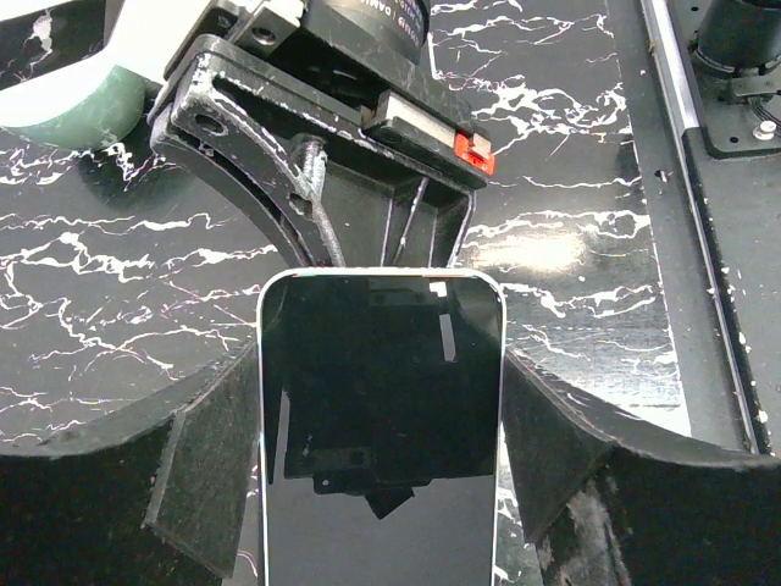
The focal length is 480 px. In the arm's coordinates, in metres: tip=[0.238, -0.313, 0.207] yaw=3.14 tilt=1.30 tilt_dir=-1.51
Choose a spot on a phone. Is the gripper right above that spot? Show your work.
Phone: pixel (381, 359)
Spot straight below the gripper: (386, 359)
Error right in the image ≈ 0.001 m
Error up in the image ≈ -0.003 m
Image right, in the arm's axes = (cos(yaw), sin(yaw)) = (cos(3.14), sin(3.14)) = (-1.000, 0.002)
Image up, in the arm's axes = (-sin(yaw), cos(yaw)) = (-0.002, -1.000)
Move = error right · image right + error up · image up = 0.001 · (-1.000, 0.002) + (-0.003) · (-0.002, -1.000) = (-0.001, 0.003) m
New position = tip + move = (0.238, -0.313) + (-0.001, 0.003) = (0.237, -0.310) m
Distance to move = √((-0.001)² + 0.003²) = 0.003 m
Lined up (within 0.02 m)? 0.003 < 0.02, so yes
